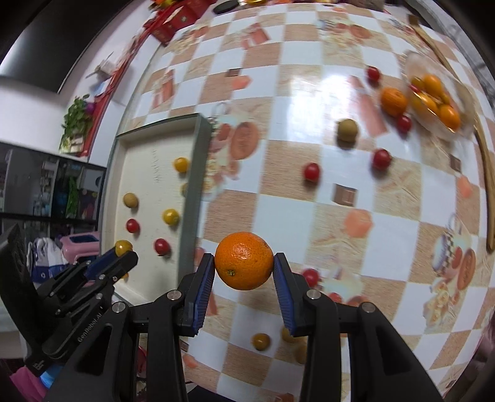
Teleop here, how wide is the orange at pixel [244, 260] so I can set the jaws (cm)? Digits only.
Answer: 3.6
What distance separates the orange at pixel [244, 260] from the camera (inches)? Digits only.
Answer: 4.1
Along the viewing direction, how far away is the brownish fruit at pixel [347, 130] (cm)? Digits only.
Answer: 16.0
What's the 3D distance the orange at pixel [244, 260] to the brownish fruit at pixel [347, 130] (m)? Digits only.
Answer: 0.162
